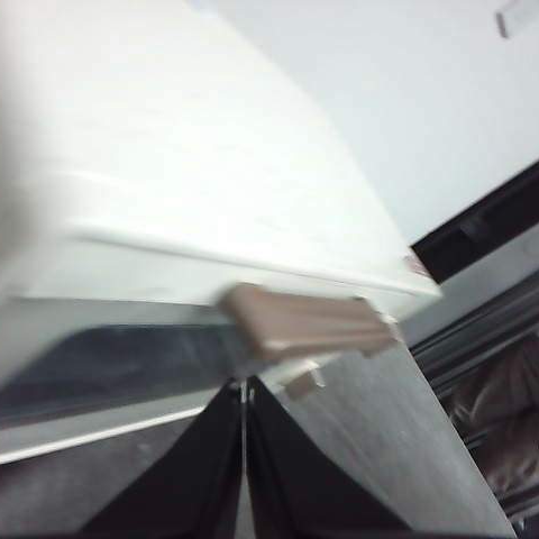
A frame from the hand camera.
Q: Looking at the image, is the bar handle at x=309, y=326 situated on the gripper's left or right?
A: Right.
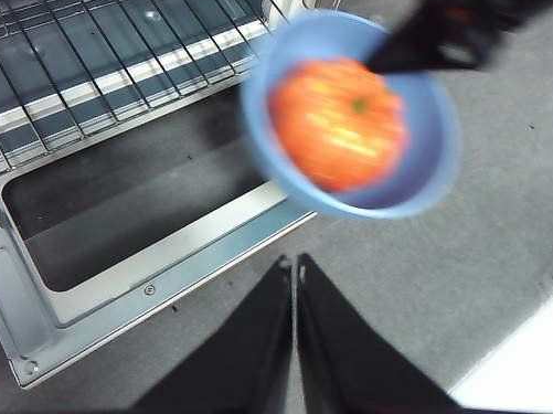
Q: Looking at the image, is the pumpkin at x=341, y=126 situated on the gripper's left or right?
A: Right.
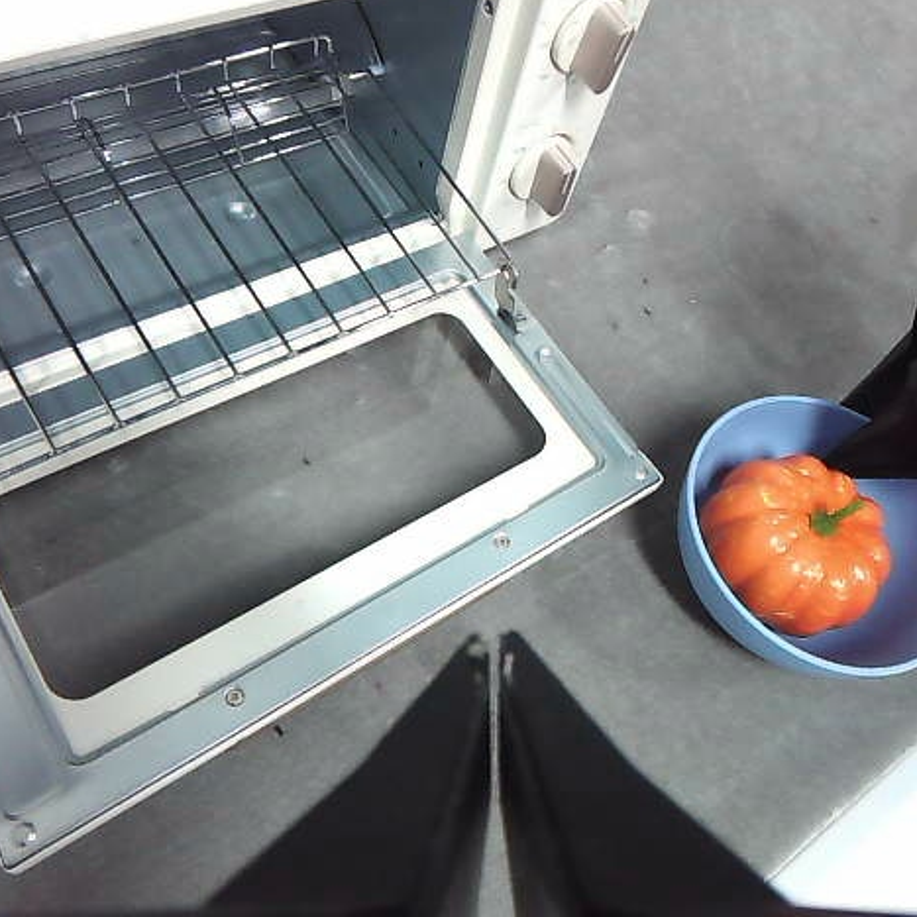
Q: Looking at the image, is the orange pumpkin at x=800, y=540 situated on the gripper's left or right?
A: Right.
